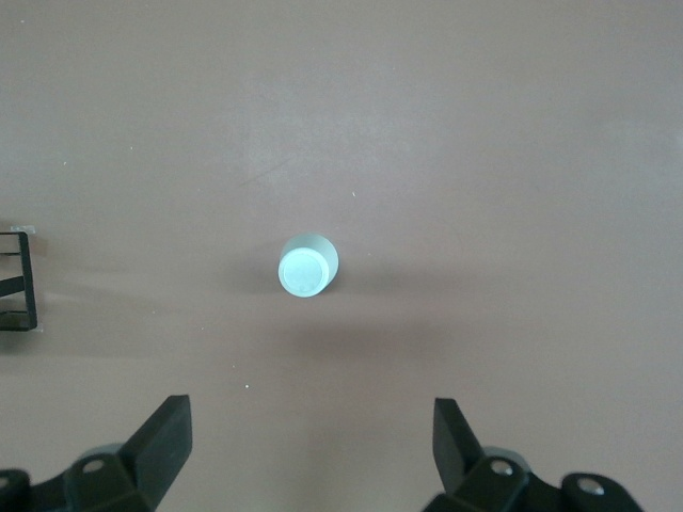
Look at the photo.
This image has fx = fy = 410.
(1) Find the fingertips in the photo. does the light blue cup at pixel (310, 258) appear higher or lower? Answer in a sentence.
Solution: In the photo, the light blue cup at pixel (310, 258) appears higher than the fingertips.
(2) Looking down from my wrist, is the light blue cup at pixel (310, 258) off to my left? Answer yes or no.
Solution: yes
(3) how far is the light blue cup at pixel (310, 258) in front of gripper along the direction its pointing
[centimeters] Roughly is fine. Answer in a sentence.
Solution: In the pointing direction, the distance still to close between the jaws and the light blue cup at pixel (310, 258) is 29cm.
